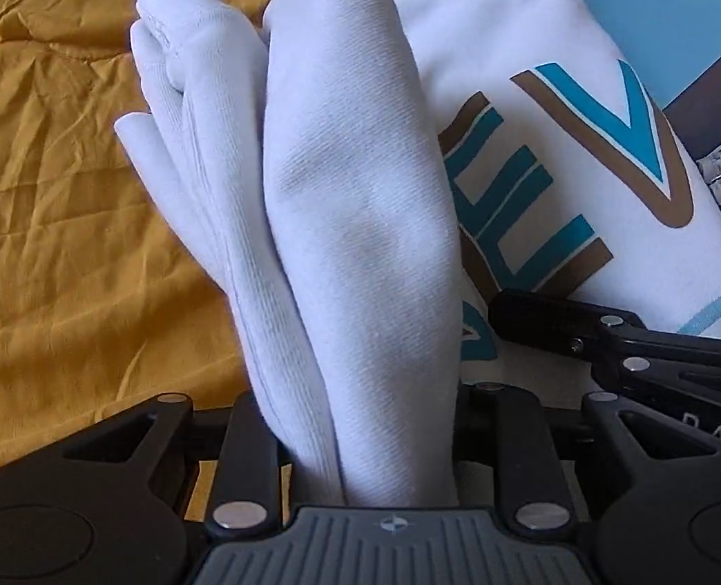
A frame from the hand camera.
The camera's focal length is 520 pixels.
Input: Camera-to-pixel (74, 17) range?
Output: 27.1 centimetres
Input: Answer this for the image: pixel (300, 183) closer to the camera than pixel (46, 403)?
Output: yes
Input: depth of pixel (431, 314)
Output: 9.3 centimetres
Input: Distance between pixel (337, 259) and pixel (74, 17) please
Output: 31.2 centimetres
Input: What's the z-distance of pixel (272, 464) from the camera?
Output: 8.0 centimetres
